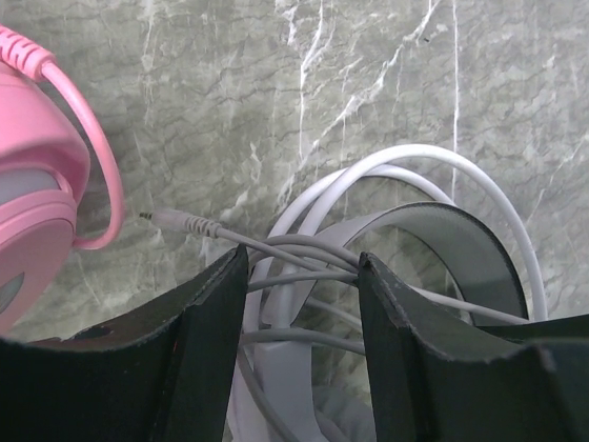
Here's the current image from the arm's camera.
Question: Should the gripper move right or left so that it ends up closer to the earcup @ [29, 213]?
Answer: Left

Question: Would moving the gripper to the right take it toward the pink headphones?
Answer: Nope

